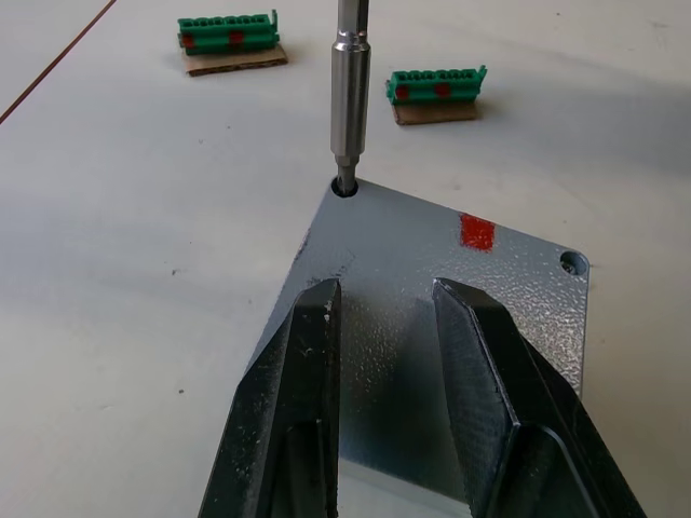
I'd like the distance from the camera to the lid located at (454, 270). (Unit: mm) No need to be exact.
approximately 108 millimeters
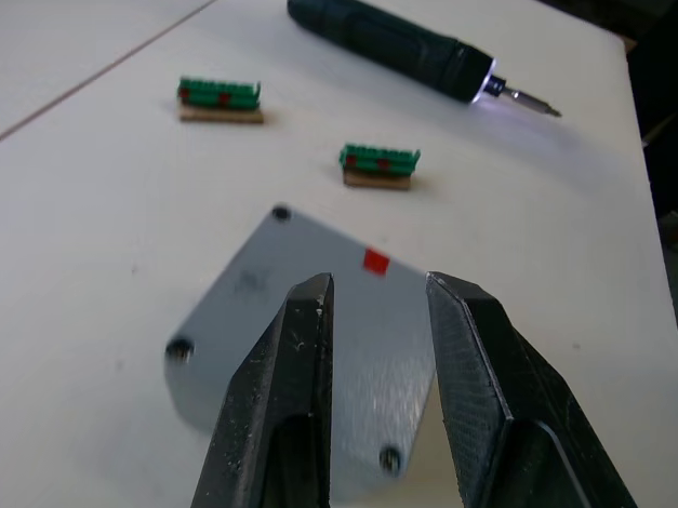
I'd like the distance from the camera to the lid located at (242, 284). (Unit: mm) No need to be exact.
approximately 142 millimeters
